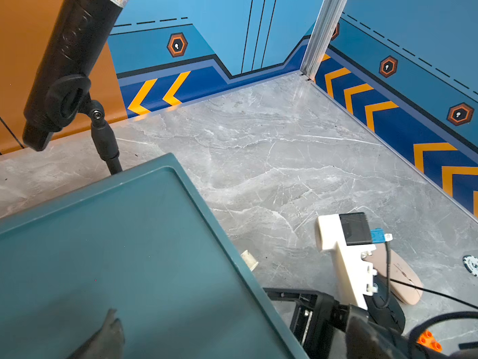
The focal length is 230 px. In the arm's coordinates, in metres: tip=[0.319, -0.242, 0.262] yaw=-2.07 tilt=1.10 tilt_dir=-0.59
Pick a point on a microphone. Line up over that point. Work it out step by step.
Microphone: pixel (59, 97)
Spot straight below the gripper: (230, 337)
Offset right in the image ≈ -0.153 m
Offset up in the image ≈ 0.174 m
Image right, in the arm's axes = (cos(yaw), sin(yaw)) = (cos(-2.07), sin(-2.07)) = (-0.479, -0.878)
Image up, in the arm's axes = (-sin(yaw), cos(yaw)) = (0.878, -0.479)
Move = offset right * image right + offset up * image up = -0.153 * (-0.479, -0.878) + 0.174 * (0.878, -0.479) = (0.226, 0.051) m
Target = tip + move = (0.319, -0.242) + (0.226, 0.051) = (0.545, -0.191) m
Distance to move = sqrt(0.226^2 + 0.051^2) = 0.232 m
Lined up before moving (within 0.02 m)? 0.232 >= 0.02, so no
